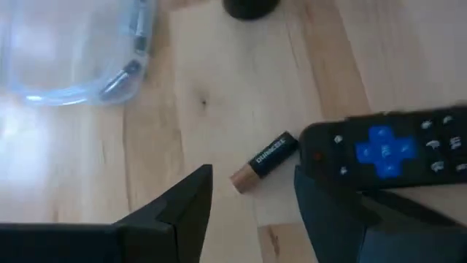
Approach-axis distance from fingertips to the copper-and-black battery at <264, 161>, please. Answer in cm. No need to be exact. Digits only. 3
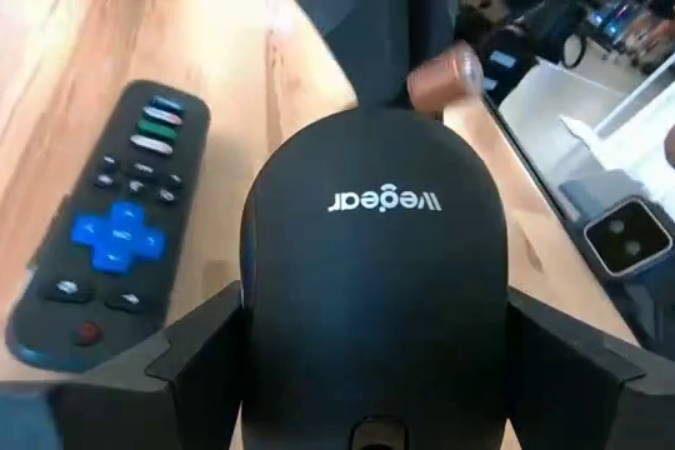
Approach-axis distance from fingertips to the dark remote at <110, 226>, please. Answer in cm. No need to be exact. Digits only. 3
